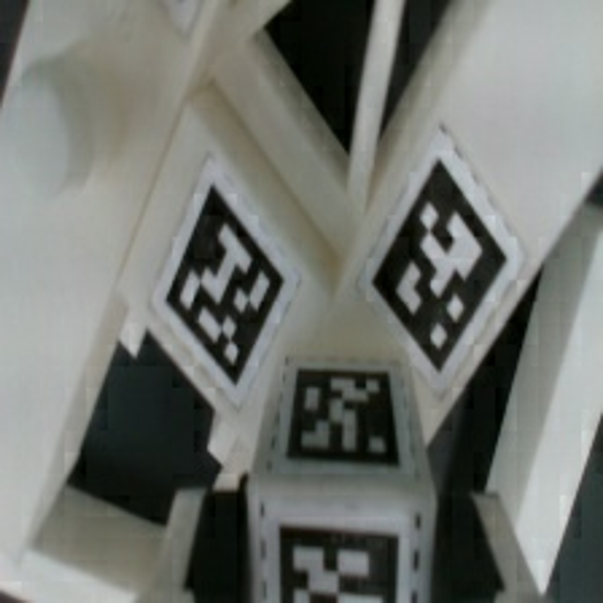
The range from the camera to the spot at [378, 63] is 0.087 m.
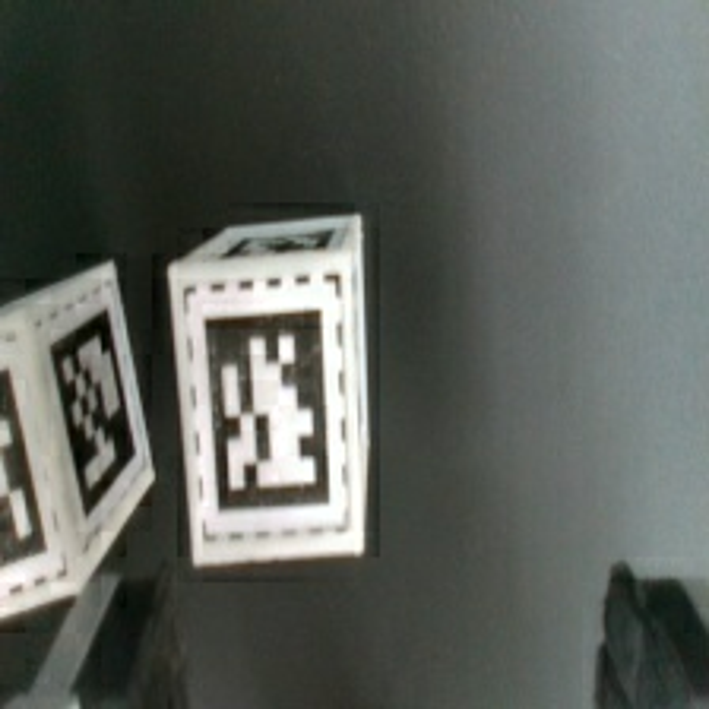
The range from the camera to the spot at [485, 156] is 0.108 m.
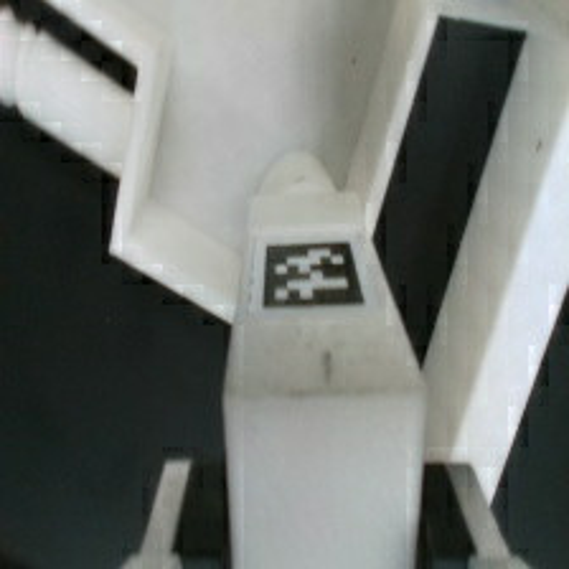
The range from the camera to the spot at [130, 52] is 0.109 m.
